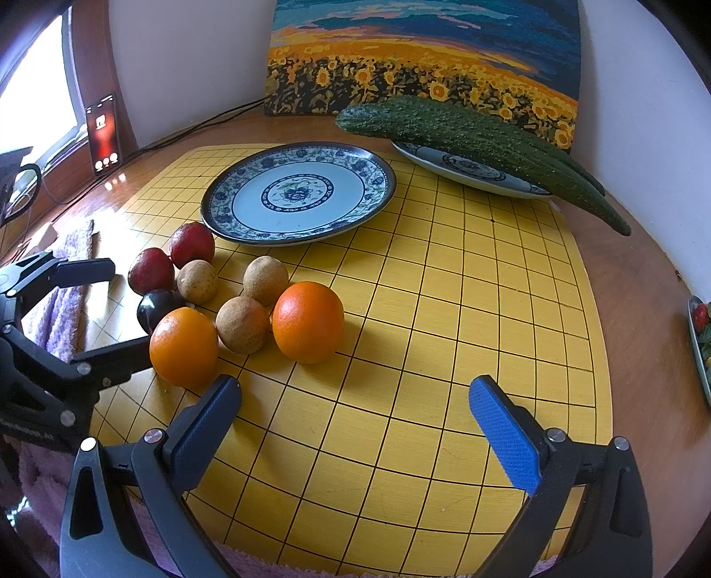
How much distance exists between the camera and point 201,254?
144 millimetres

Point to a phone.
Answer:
[104, 133]

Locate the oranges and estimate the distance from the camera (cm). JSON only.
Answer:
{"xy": [307, 320], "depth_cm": 10.2}

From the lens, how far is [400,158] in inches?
9.63

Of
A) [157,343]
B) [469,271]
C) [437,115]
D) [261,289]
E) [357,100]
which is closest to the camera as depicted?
[157,343]

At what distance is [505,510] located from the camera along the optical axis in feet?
0.255

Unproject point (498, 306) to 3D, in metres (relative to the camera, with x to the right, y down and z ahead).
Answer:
(0.081, 0.004, 0.141)

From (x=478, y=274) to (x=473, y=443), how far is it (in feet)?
0.322

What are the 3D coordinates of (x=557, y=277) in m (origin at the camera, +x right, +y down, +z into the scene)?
(0.144, -0.015, 0.156)

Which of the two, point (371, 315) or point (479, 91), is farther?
point (479, 91)

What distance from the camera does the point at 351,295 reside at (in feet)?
0.474

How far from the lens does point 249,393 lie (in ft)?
0.366

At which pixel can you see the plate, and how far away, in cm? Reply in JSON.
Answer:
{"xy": [221, 195], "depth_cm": 19.1}

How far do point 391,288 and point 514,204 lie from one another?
0.158 metres

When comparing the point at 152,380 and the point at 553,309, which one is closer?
the point at 152,380

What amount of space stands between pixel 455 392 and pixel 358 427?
4.6 cm

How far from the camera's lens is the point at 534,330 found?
13.1 centimetres

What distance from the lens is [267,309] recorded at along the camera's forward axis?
0.136 meters

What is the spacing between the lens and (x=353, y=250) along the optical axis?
164 mm

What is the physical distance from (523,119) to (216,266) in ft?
1.382
